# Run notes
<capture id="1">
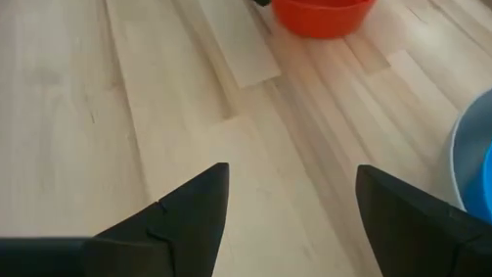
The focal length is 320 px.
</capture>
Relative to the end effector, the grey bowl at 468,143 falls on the right.
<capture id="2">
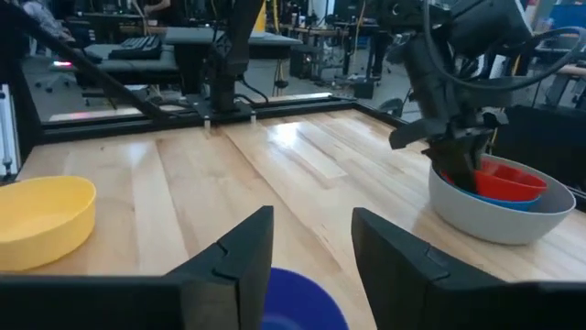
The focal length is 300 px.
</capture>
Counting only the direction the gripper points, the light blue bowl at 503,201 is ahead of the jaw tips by 218 mm.
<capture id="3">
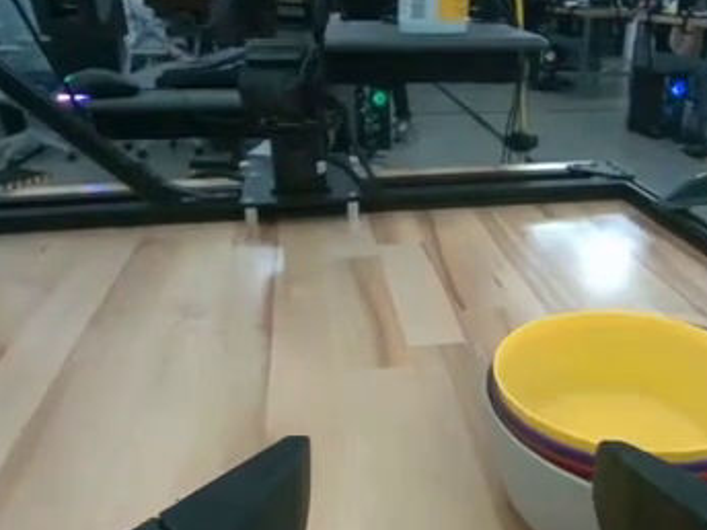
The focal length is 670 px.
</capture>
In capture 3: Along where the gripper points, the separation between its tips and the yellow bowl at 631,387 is 205 mm.
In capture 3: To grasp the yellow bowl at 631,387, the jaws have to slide right.
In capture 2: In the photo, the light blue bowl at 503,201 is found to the right of the gripper.
